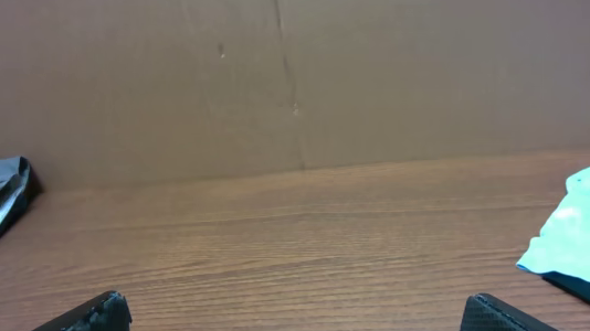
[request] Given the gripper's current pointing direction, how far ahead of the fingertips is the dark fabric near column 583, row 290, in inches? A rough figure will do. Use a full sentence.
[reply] Ignoring sideways offset, the dark fabric near column 583, row 290 is ahead of the fingertips along the tool axis by 6 in.
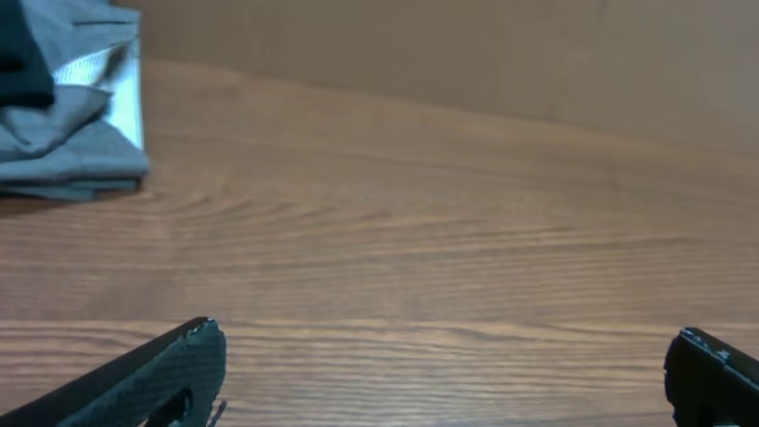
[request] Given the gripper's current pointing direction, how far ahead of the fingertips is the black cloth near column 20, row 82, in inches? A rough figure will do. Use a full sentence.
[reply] Ignoring sideways offset, the black cloth near column 20, row 82 is ahead of the fingertips along the tool axis by 9 in.
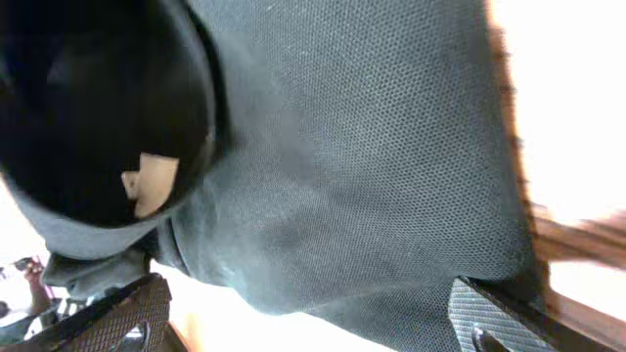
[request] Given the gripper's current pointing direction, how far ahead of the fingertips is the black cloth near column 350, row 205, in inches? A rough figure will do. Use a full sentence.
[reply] Ignoring sideways offset, the black cloth near column 350, row 205 is ahead of the fingertips along the tool axis by 1 in.
